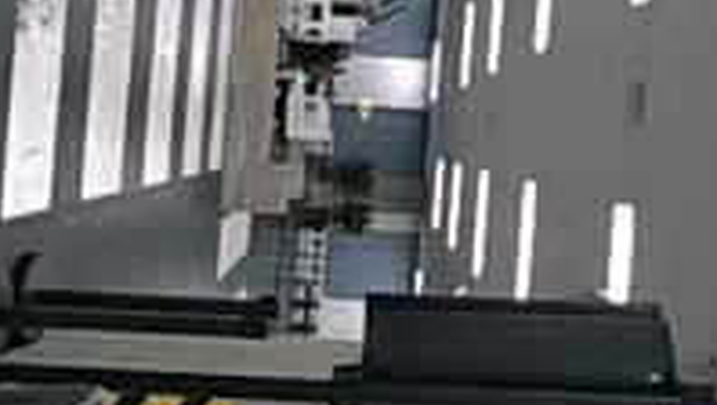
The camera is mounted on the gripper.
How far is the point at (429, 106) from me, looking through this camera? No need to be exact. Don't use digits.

thirty-eight feet

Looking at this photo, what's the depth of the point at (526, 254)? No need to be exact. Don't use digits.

twenty-one feet

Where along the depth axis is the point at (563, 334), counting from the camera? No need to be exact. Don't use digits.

six feet

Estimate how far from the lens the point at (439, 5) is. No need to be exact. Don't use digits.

thirty-seven feet

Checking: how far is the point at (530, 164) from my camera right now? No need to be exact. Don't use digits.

twenty-one feet

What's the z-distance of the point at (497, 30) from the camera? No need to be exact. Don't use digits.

twenty-six feet

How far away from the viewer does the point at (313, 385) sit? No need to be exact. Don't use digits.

five feet

